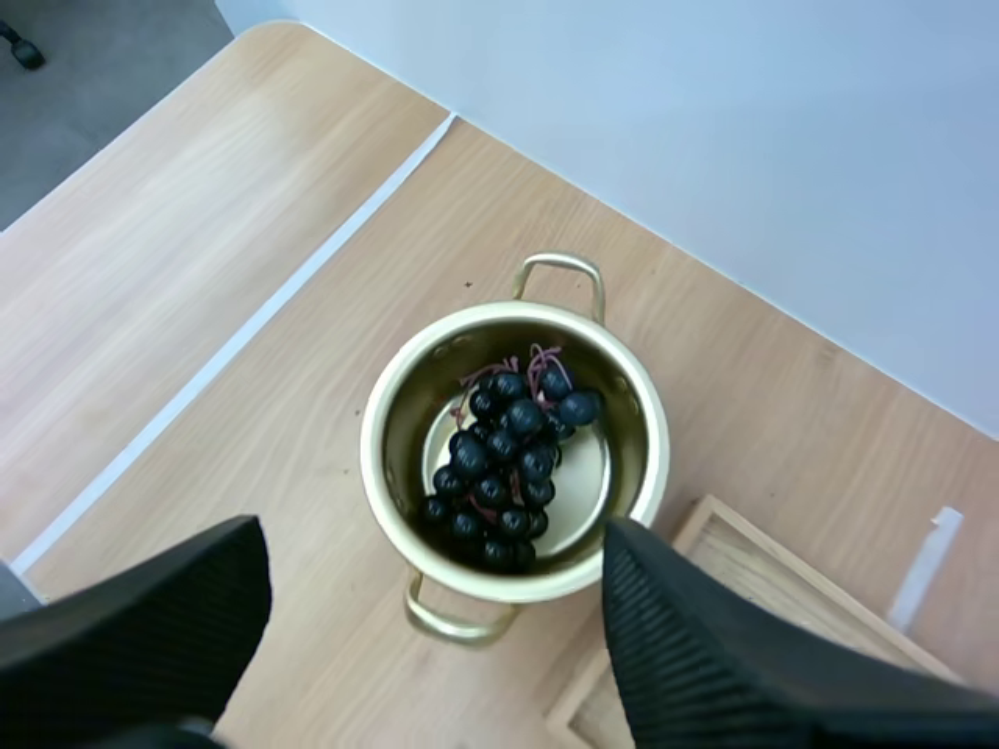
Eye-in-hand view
For the wooden tray near <715, 537> to be centred across the width of the image, it must move to the left.
From the gold pot near <612, 472>, the spot where the wooden tray near <715, 537> is lies, in the camera's frame, 0.060 meters to the right, 0.038 meters down and 0.013 meters back.
